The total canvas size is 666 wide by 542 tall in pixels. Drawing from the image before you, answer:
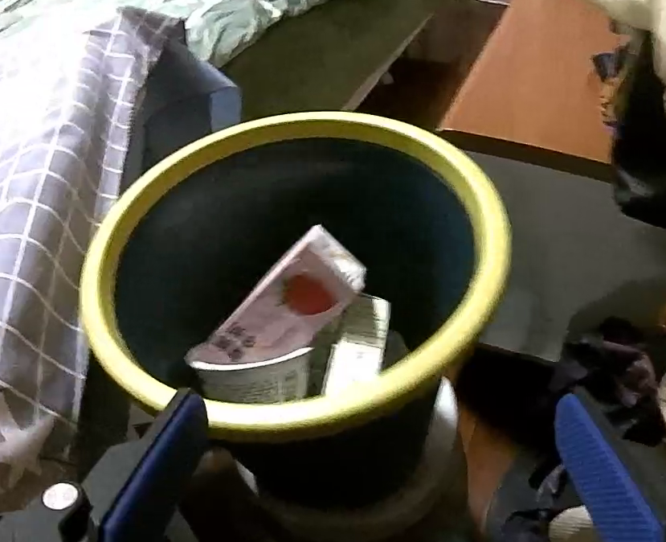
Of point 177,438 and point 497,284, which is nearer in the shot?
point 177,438

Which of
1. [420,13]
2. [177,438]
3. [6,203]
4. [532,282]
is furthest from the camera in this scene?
[420,13]

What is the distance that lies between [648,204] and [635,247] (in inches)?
10.01

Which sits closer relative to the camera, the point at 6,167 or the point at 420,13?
the point at 6,167

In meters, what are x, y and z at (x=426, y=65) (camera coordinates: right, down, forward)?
(0.393, -0.888, 1.975)

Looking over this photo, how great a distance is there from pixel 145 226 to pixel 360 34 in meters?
1.14

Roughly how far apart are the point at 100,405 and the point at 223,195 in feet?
0.55

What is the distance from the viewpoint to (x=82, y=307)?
23.5 cm

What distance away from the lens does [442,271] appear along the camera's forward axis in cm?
31.5

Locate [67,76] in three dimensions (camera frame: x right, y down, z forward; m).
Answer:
(-0.218, -0.154, 0.335)

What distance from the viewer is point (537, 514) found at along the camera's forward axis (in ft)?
1.67

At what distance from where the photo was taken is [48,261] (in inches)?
8.92

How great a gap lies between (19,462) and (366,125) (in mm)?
280

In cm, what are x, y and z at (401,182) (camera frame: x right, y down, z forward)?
(4.5, -5.9, 32.3)

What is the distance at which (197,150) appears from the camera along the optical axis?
321mm

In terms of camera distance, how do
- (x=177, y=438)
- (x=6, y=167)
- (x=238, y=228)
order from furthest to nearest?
(x=238, y=228) → (x=6, y=167) → (x=177, y=438)

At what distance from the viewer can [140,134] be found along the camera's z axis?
15.39 inches

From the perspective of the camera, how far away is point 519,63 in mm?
634

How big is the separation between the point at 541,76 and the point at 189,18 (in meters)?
0.68

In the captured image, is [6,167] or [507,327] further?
[507,327]

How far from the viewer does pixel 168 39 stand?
45.4cm

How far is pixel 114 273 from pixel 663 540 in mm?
278

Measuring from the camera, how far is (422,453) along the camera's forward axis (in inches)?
15.55
